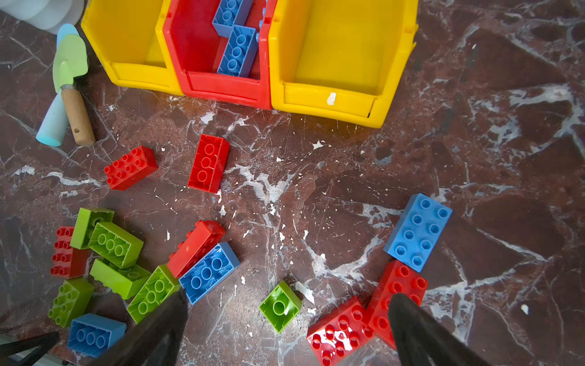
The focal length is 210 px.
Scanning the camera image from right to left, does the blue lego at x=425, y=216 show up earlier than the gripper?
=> Yes
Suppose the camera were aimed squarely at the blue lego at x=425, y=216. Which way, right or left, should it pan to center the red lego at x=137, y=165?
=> Left
